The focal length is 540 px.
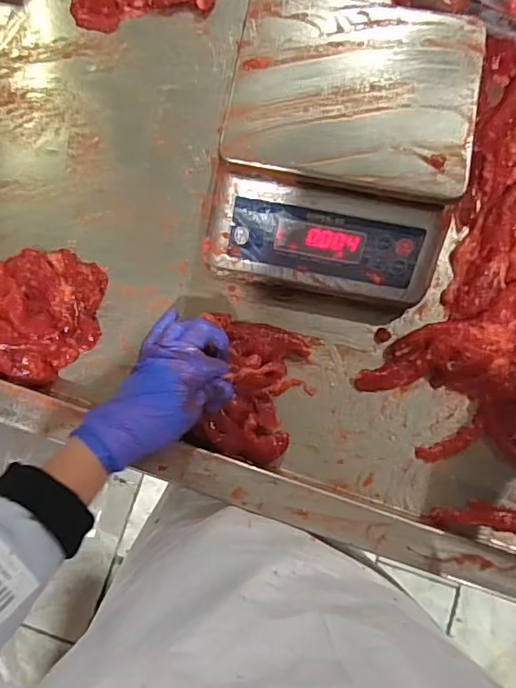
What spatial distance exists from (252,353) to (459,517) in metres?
0.26

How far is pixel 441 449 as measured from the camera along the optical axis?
553 millimetres

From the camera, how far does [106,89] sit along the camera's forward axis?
64.2 cm

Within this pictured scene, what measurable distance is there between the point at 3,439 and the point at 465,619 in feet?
3.73

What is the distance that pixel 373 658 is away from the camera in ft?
0.78

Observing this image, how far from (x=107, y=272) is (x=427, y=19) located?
394 mm

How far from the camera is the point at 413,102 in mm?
513

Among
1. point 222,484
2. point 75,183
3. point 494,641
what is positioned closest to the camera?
point 222,484

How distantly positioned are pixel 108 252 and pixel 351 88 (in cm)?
29.1

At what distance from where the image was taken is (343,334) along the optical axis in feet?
1.92

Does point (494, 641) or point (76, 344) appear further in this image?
point (494, 641)

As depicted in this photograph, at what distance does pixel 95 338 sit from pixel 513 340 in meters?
0.43

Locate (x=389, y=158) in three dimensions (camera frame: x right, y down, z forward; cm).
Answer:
(11.7, -16.5, 50.5)

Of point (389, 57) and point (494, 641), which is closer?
point (389, 57)

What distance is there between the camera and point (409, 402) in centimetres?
56.5

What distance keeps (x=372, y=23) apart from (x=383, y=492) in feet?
1.46

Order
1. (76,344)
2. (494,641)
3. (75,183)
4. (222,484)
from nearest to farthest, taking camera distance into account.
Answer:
(222,484) → (76,344) → (75,183) → (494,641)

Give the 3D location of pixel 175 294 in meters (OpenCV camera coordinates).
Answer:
(-0.090, -0.052, 0.580)

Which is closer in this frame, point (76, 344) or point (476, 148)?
point (76, 344)

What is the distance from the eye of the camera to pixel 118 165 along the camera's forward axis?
0.62 m

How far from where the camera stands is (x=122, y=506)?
1.29 m

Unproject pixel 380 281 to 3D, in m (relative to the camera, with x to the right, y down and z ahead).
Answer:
(0.119, -0.061, 0.547)

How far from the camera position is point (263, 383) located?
1.727 feet
